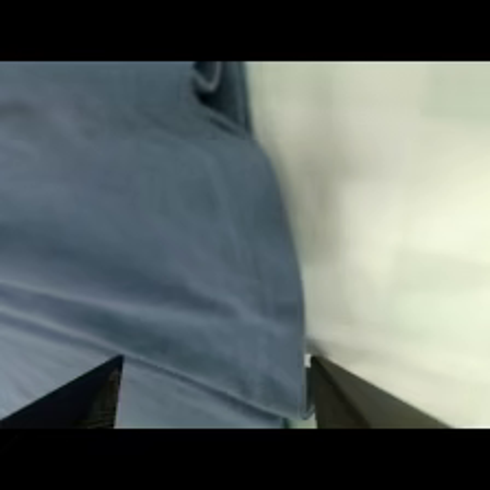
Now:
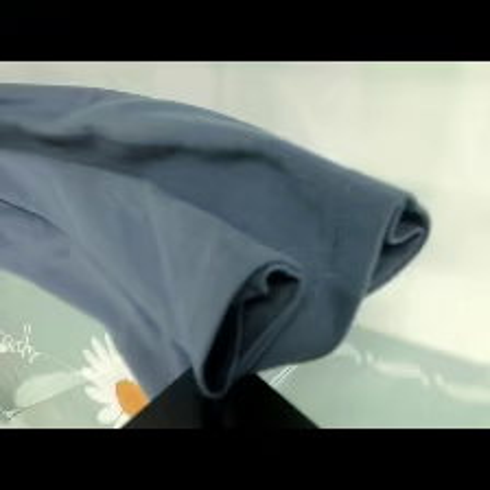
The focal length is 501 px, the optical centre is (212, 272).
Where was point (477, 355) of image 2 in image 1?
[359, 370]
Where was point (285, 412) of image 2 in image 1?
on the gripper
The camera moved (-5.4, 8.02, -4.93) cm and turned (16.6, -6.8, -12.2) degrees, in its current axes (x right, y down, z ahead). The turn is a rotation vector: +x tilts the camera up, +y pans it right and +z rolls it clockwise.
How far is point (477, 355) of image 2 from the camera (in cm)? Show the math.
In image 1: (359, 370)
Lens distortion: small
Corrected for the turn = (359, 370) rotated by (-16.6, 6.8, 12.2) degrees = (403, 585)
Parallax in y = 585 - 355 = 230 px
Pixels from centre = 585 - 272 = 313 px
Depth = (focal length · move down - pixels from centre · move ahead) / parallax = (501 · 8.02 - 313 · (-4.93)) / 230 = (4018.02 - (-1543.09)) / 230 = 5561.11 / 230 = 24.2 cm
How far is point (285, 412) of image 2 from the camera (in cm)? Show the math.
In image 1: it moves with the camera, so can't triangulate
Depth ≈ 14.1 cm
